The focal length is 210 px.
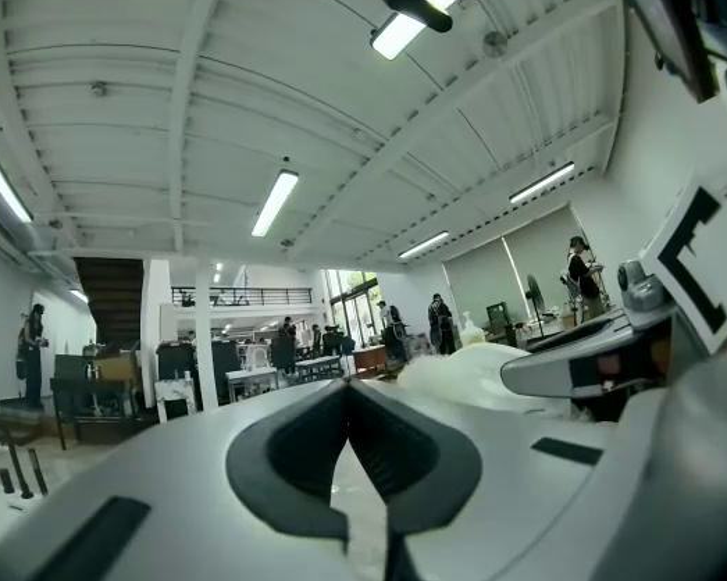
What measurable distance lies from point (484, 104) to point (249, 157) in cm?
245.8

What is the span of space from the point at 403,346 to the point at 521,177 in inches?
171.64

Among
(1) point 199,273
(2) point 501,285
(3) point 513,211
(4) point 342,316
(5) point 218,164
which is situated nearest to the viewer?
(5) point 218,164

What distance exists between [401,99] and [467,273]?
459.8 cm

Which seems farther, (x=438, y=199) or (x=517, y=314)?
(x=517, y=314)

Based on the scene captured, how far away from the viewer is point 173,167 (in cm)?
126.9

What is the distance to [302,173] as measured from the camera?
81.21 inches

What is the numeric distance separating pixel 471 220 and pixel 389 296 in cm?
314.3

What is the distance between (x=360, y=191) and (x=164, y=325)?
4394mm

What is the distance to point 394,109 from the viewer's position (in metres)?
1.509

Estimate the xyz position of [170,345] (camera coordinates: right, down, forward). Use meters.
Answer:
(-2.847, 0.893, 2.359)

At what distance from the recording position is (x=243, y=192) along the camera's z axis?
2.095m

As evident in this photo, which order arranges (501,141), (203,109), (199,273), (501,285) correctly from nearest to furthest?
(203,109) → (501,141) → (199,273) → (501,285)

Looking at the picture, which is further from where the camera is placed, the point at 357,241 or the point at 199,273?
the point at 357,241

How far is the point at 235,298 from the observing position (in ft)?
17.650

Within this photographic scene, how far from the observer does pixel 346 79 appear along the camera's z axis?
1166mm

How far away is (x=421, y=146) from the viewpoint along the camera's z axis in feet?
6.680

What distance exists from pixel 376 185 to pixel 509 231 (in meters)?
3.697

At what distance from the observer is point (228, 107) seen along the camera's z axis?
1.098m

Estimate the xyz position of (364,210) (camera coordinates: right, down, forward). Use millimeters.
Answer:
(35, -1251, 3134)

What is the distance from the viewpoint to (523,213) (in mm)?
3967

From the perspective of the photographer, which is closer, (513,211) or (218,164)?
(218,164)

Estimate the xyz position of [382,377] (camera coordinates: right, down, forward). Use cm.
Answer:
(43.0, 185.2, 434.1)
